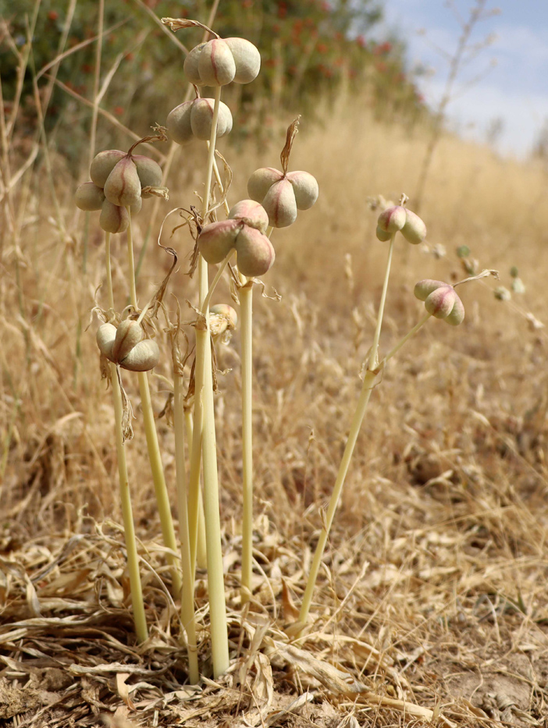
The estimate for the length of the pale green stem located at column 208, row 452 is 10.3in.
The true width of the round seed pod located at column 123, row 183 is 0.5in.
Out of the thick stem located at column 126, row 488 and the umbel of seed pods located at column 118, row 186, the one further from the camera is the thick stem.
